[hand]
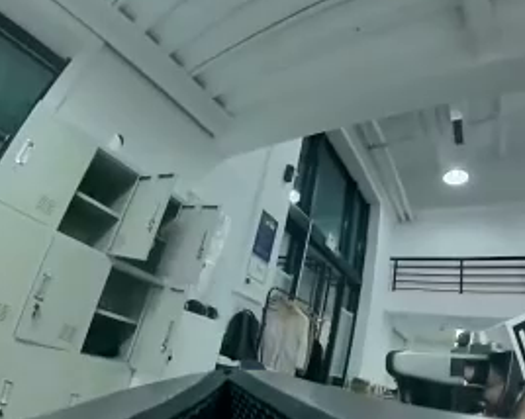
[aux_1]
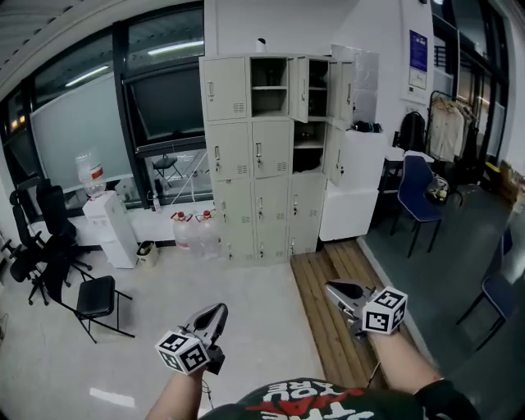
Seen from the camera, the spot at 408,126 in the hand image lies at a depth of 5.27 m.
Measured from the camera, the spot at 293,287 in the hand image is 3.80 m away.
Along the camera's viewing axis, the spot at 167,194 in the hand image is 1.21 m out.
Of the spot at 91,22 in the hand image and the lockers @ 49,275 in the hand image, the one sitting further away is the spot at 91,22 in the hand image.
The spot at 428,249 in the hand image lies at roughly 6.52 m from the camera.
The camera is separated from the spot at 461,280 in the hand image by 5.89 m.
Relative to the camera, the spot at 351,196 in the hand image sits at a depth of 6.09 m.
